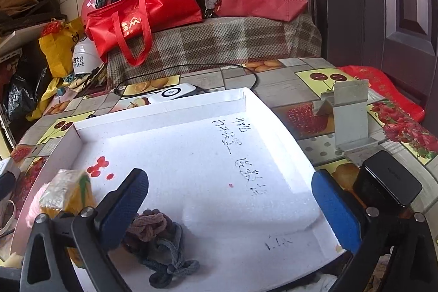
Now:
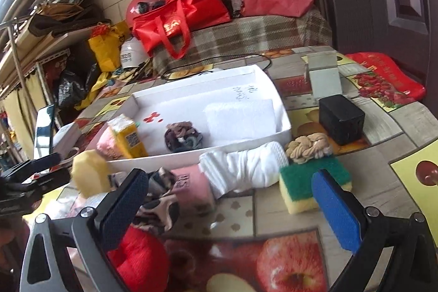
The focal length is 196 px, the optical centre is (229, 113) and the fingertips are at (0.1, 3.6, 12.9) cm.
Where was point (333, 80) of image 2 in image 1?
[360, 118]
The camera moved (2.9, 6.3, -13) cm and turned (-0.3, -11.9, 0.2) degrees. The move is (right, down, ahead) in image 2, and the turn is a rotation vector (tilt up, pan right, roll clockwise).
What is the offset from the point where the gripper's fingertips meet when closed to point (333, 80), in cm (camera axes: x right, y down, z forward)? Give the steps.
In image 1: (360, 118)
Lens distortion: too large to triangulate
Depth by eye ≈ 30.3 cm
Right of the camera ≈ 18.0 cm
Down from the camera ≈ -5.8 cm
From the fingertips = (right, down, depth) - fingertips = (18.0, -5.8, 30.3) - (0.1, 3.6, 12.9) = (17.9, -9.4, 17.4) cm
Between the fingers? no
